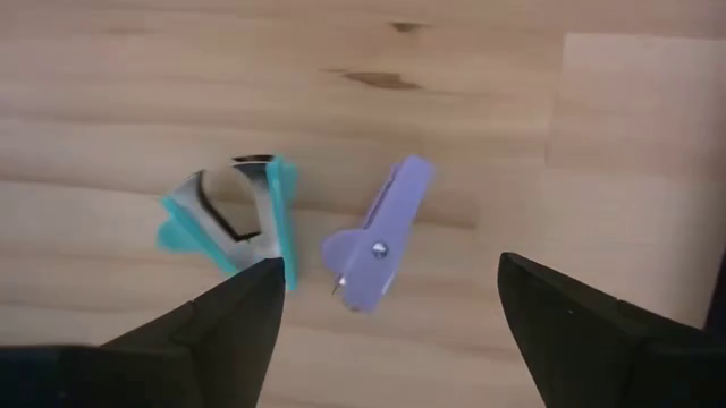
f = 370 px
What lateral offset separates the teal staple remover at (197, 231) from the gripper's fingertips?
A. 2.7 inches left
B. 2.7 inches right
A
From the jaws, how far left or right is the purple stapler remover at (364, 249)?
0.4 inches left
How far should the end effector advance along its axis to be level with the teal staple remover at (197, 231)?
0.9 inches
From the hand camera, give the purple stapler remover at (364, 249)'s vertical offset from the gripper centerline.
0.2 inches up
